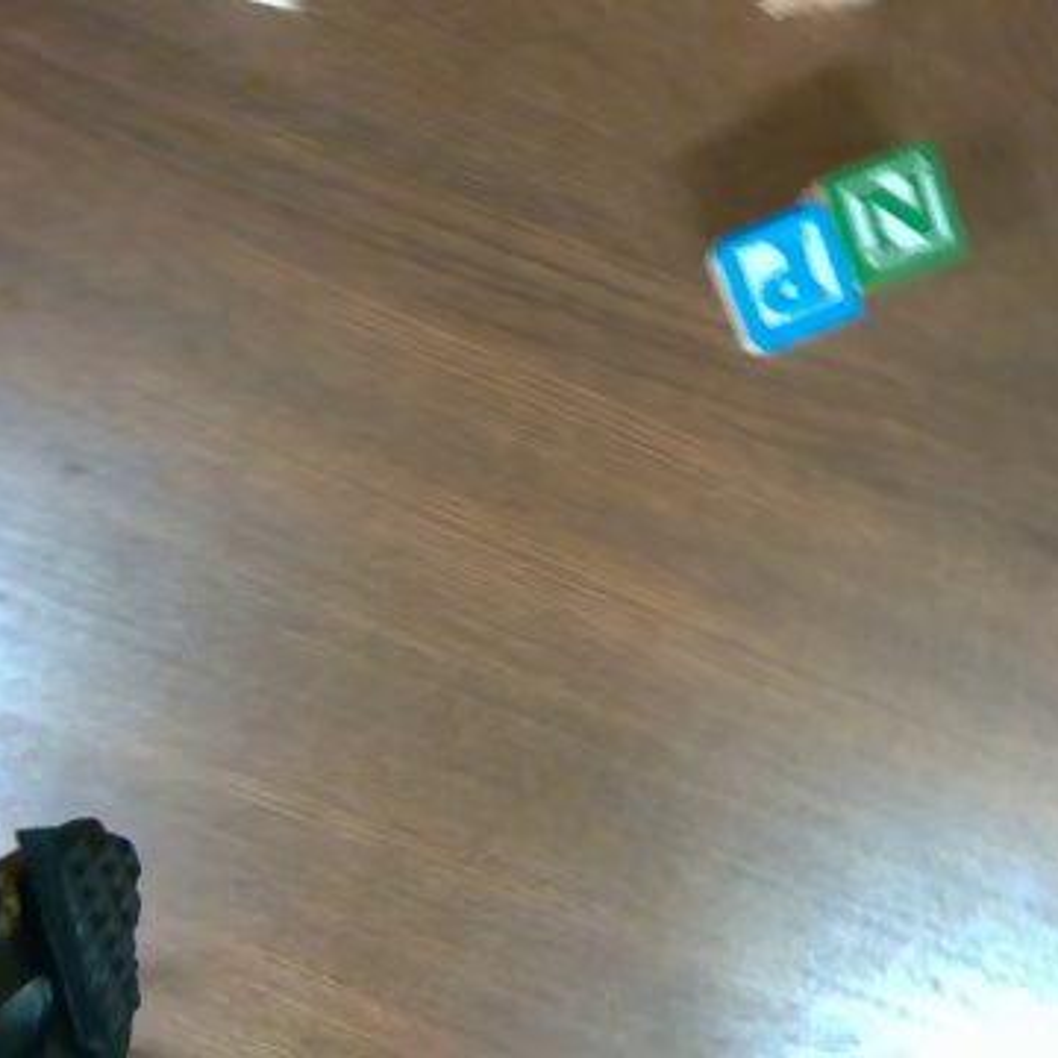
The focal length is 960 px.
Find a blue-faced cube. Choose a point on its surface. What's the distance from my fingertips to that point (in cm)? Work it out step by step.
Where the fingertips would meet: pixel (597, 868), depth: about 9.5 cm
Blue-faced cube: pixel (777, 263), depth: about 25.0 cm
Ahead = object depth - fingertip depth = 25.0 - 9.5 = 15.5 cm
Right of the fingertips: about 4.5 cm
Down from the fingertips: about -10.4 cm
Distance = sqrt(ahead^2 + right^2 + down^2) = sqrt(15.5^2 + 4.5^2 + (-10.4)^2) = 19.2 cm
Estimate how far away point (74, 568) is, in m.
0.302
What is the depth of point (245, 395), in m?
0.291
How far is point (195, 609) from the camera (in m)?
0.302
